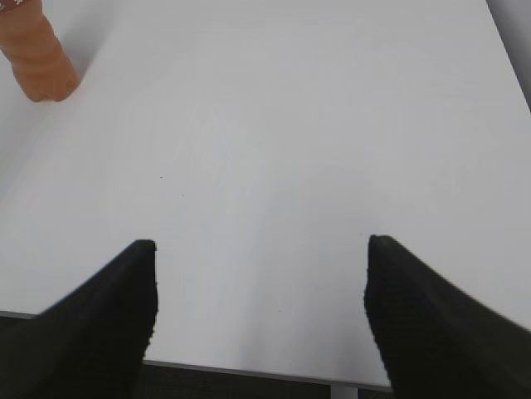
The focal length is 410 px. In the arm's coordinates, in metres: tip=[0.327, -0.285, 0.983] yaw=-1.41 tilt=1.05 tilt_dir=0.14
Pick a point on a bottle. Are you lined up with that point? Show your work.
Bottle: pixel (45, 74)
Where the gripper would land if it went straight down: (251, 395)
Error right in the image ≈ -0.213 m
Error up in the image ≈ 0.294 m
Image right, in the arm's axes = (cos(yaw), sin(yaw)) = (cos(-1.41), sin(-1.41)) = (0.160, -0.987)
Image up, in the arm's axes = (-sin(yaw), cos(yaw)) = (0.987, 0.160)
Move = error right × image right + error up × image up = -0.213 × (0.160, -0.987) + 0.294 × (0.987, 0.160) = (0.256, 0.257) m
Target = tip + move = (0.327, -0.285) + (0.256, 0.257) = (0.583, -0.028) m
Length of the move = √(0.256² + 0.257²) = 0.363 m
Lined up (within 0.02 m)? 0.363 ≥ 0.02, so no
